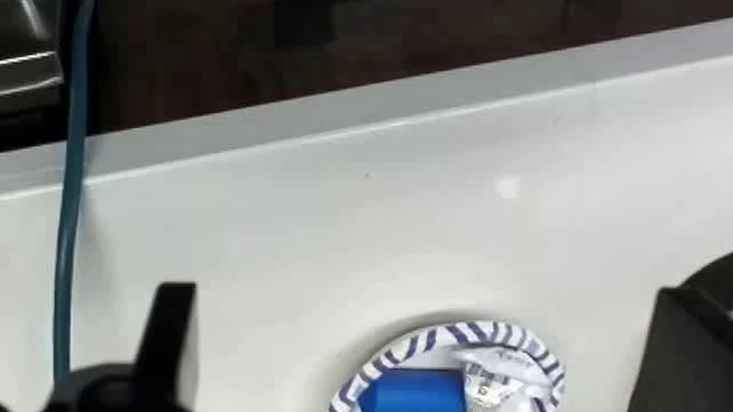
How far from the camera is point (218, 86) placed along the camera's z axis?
1.470 ft

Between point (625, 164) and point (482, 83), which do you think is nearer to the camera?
point (482, 83)

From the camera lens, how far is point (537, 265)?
1.656ft

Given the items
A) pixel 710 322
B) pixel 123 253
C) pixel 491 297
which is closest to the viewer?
pixel 710 322

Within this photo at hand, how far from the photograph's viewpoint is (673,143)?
18.83 inches

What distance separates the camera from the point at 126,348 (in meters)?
0.46

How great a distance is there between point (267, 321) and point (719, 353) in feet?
1.16

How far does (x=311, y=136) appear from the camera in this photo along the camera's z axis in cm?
41.3

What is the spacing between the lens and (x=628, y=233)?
0.51 m

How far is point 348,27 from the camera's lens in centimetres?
48.9

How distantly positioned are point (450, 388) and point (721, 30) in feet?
0.81

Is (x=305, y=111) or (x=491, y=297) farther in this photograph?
(x=491, y=297)

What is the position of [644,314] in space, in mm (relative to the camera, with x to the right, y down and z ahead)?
(175, 69, 558)

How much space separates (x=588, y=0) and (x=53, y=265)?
33.6 cm

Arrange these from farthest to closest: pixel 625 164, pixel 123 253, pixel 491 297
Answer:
pixel 491 297
pixel 625 164
pixel 123 253

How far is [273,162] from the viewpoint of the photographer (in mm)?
413

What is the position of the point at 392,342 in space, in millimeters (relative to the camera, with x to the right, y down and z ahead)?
(15, 83, 508)

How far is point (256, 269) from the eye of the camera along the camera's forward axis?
44.9 centimetres

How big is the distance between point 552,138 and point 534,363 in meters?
0.14

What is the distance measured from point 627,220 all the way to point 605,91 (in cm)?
9.3

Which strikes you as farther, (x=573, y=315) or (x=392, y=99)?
(x=573, y=315)

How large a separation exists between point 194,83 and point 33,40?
3.42 inches

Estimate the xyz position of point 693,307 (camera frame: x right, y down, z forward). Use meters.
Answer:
(0.056, 0.018, 0.152)
